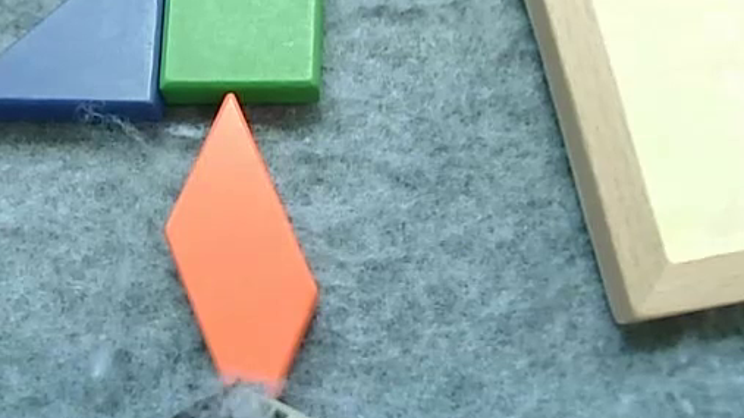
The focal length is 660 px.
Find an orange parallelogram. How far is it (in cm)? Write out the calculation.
Position in the image: (242, 261)
Opposite edges: (180, 275), (292, 228)
Span in the image = sqrt((292 - 180)^2 + (275 - 228)^2) = 121 px
Real span: about 2.5 cm
Depth = focal length * real span / span in the image = 660 * 2.5 / 121 = 13.6 cm
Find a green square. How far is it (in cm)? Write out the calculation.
Position in the image: (242, 19)
Opposite edges: (163, 25), (322, 25)
Span in the image = 322 - 163 = 159 px
Real span: about 3.4 cm
Depth = focal length * real span / span in the image = 660 * 3.4 / 159 = 14.1 cm
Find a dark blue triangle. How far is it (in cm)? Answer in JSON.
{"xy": [84, 59], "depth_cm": 14.4}
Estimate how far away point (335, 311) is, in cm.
14.0
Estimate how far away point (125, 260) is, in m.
0.144
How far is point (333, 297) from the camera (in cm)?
14.0
